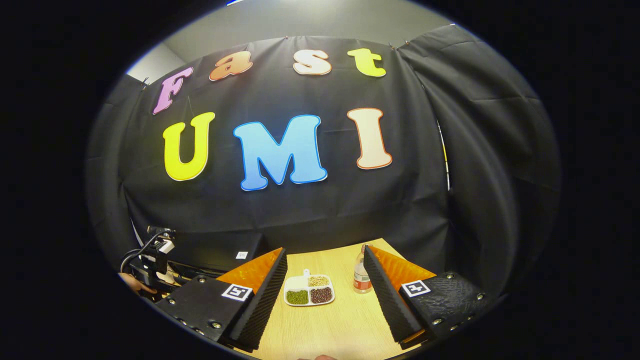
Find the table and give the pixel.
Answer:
(340,330)

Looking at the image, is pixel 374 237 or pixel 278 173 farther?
pixel 374 237

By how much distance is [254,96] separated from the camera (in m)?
0.495

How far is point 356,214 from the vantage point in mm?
638

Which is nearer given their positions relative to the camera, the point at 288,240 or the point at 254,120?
the point at 254,120

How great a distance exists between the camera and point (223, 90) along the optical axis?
0.459m

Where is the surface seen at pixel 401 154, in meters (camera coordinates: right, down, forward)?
(0.348, -0.140, 0.619)

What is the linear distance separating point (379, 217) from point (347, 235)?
0.551 ft

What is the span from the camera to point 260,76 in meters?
0.482

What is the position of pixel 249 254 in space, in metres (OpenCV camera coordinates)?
(-0.197, 0.221, 0.367)

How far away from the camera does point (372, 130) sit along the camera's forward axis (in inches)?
23.27

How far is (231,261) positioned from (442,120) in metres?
1.028

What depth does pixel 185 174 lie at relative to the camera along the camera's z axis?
1.582 ft

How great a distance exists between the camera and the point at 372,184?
624mm

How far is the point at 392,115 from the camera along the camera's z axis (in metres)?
0.592

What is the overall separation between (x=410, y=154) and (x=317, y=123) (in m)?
0.431

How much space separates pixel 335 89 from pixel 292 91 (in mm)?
176
